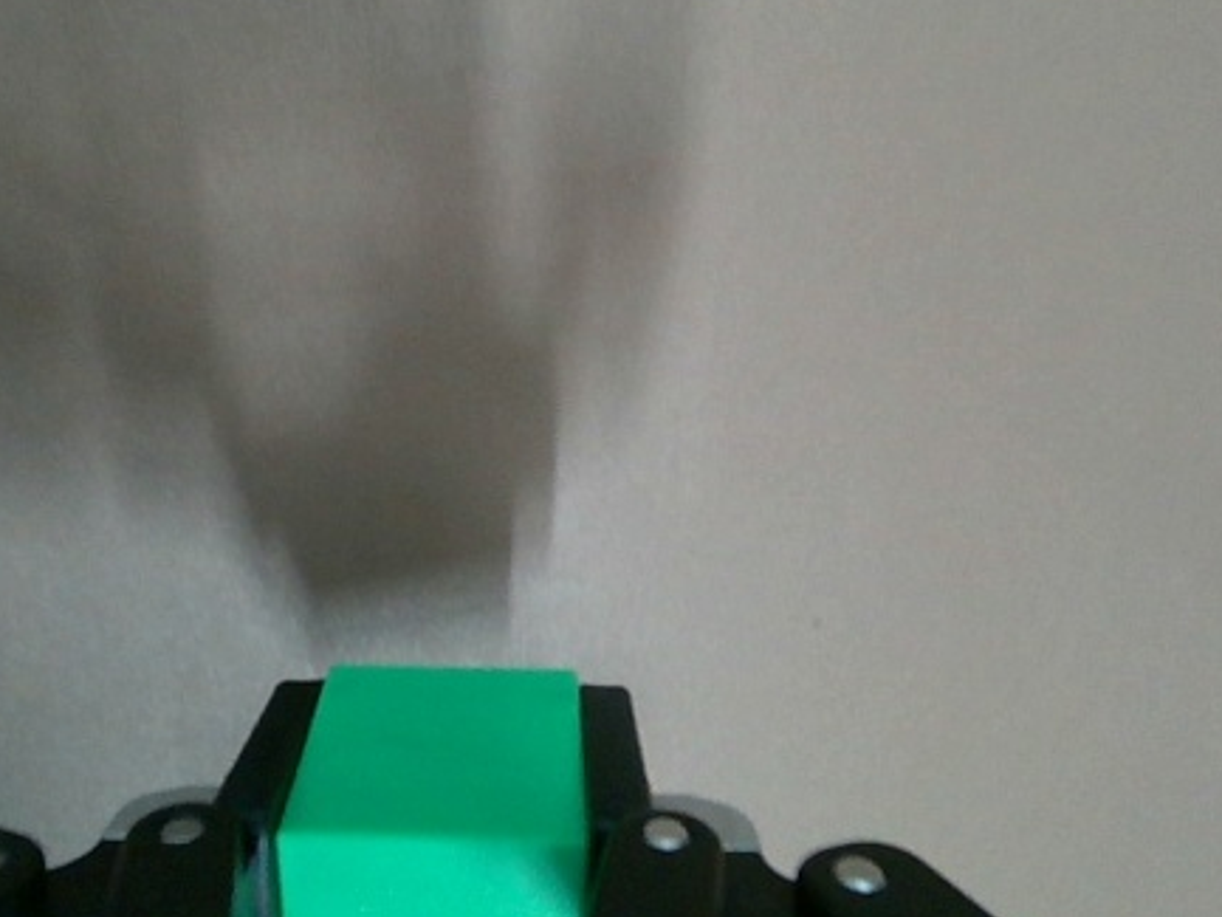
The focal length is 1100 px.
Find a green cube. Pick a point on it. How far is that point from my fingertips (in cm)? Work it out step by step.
Where the fingertips would meet: at (450, 795), depth ≈ 16.4 cm
Green cube: at (433, 836), depth ≈ 12.2 cm
Ahead = object depth - fingertip depth = 12.2 - 16.4 = -4.2 cm
Right of the fingertips ≈ 0.1 cm
Down from the fingertips ≈ -1.1 cm
Distance = √(ahead² + right² + down²) = √((-4.2)² + 0.1² + (-1.1)²) = 4.3 cm
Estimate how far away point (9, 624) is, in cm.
17.8
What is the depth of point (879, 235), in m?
0.18
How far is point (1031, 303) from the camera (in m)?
0.19
